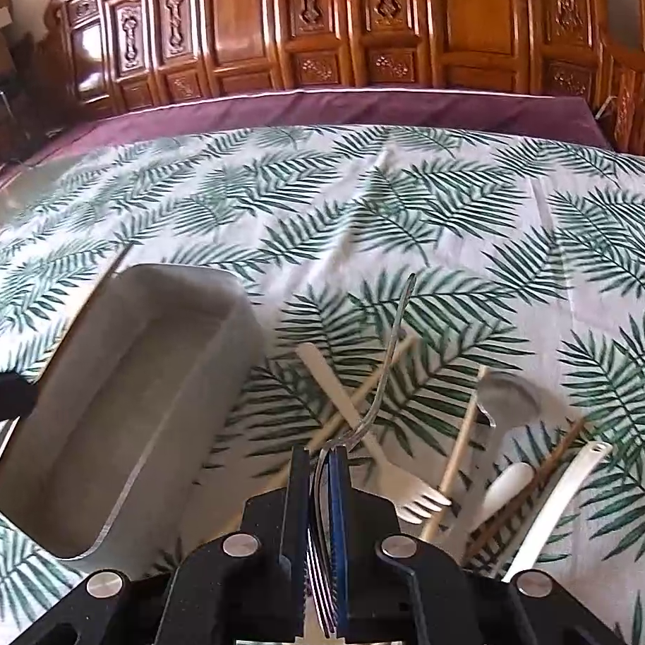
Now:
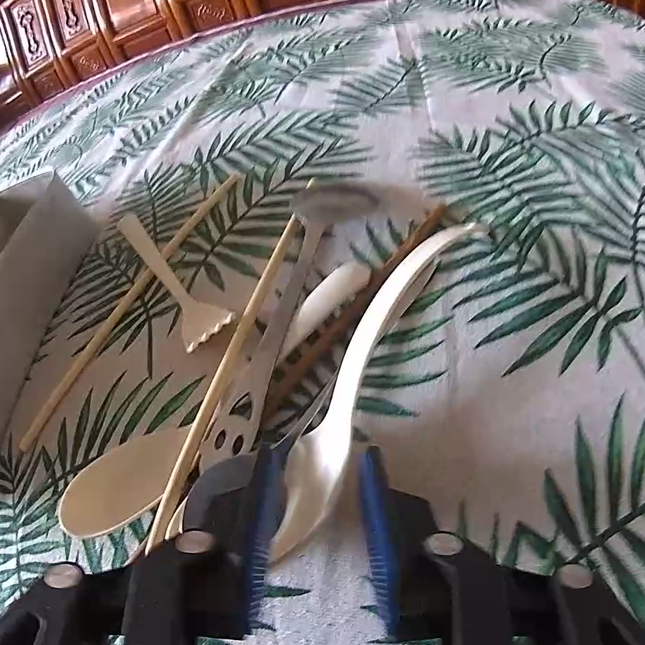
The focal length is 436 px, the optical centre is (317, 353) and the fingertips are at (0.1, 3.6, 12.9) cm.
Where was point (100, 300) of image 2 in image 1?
[282, 426]
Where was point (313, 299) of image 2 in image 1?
[493, 491]
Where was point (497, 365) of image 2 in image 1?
[601, 552]
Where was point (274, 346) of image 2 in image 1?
[465, 524]
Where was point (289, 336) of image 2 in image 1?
[476, 518]
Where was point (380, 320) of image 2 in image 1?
[551, 526]
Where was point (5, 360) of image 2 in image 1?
[184, 468]
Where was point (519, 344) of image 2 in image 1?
[615, 538]
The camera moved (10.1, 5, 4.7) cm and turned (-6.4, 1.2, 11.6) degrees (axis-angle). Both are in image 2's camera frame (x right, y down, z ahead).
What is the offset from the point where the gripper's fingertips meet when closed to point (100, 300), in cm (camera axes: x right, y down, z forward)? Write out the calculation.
In image 1: (282, 426)
Lens distortion: too large to triangulate
Depth by eye ≈ 22.2 cm
Right of the camera ≈ -12.2 cm
Down from the camera ≈ -3.0 cm
Offset = (right, down, depth) − fingertips = (-12.2, -3.0, 22.2) − (0.1, 3.6, 12.9) = (-12.3, -6.6, 9.3) cm
Between the fingers? no
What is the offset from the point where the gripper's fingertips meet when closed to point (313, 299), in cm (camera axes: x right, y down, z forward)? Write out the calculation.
In image 1: (493, 491)
Lens distortion: too large to triangulate
Depth by eye ≈ 16.9 cm
Right of the camera = (x − centre x) × depth ÷ focal length = (313 − 317) × 16.9 ÷ 436 = -0.2 cm
Down from the camera = (y − centre y) × depth ÷ focal length = (299 − 353) × 16.9 ÷ 436 = -2.1 cm
Offset = (right, down, depth) − fingertips = (-0.2, -2.1, 16.9) − (0.1, 3.6, 12.9) = (-0.3, -5.7, 4.0) cm
Between the fingers? no
